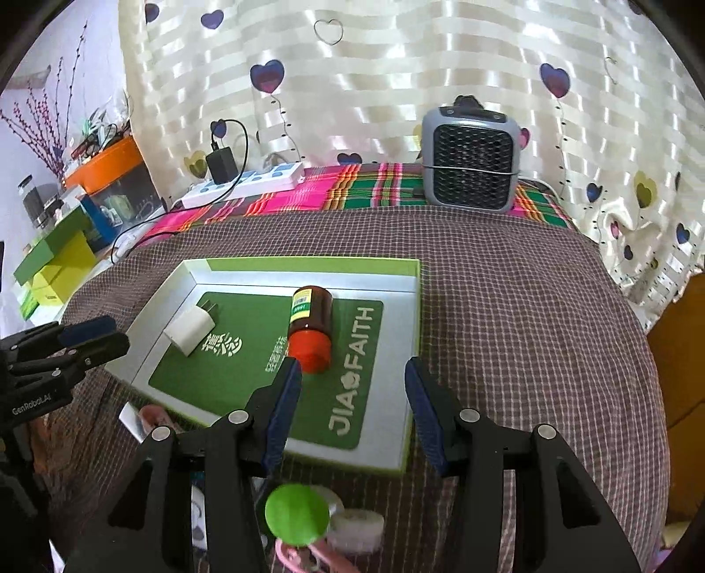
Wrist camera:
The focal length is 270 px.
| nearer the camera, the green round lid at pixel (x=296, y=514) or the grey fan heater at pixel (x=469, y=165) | the green round lid |
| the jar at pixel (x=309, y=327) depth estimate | 16.8 cm |
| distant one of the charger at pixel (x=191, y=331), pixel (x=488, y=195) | pixel (x=488, y=195) |
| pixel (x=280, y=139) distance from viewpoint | 44.7 cm |
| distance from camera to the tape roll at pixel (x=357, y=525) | 9.1 cm |
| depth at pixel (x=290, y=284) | 23.8 cm |
